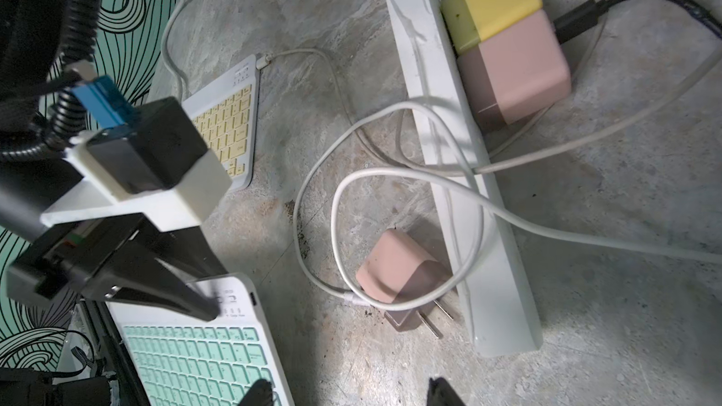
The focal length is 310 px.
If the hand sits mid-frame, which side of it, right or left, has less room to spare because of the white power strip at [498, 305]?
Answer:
right
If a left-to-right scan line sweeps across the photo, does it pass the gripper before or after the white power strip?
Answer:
before
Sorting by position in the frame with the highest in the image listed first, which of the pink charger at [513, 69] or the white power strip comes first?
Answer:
the pink charger
